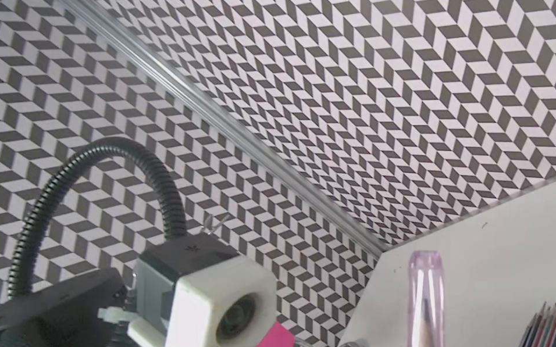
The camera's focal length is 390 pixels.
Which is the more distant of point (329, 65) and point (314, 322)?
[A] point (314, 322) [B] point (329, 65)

[A]

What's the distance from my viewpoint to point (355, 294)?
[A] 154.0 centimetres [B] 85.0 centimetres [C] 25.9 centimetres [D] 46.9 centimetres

[B]

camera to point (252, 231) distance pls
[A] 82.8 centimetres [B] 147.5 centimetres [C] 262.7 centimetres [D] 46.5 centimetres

[A]

